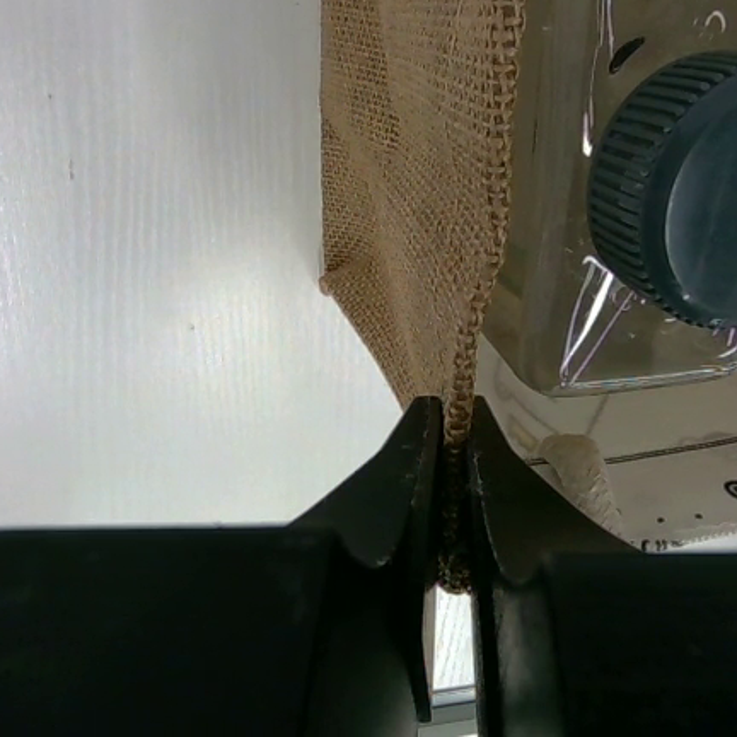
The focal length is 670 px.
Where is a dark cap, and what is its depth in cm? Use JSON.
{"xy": [731, 173], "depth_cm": 7.9}
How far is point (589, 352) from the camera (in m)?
0.10
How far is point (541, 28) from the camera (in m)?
0.09
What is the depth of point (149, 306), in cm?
24.5
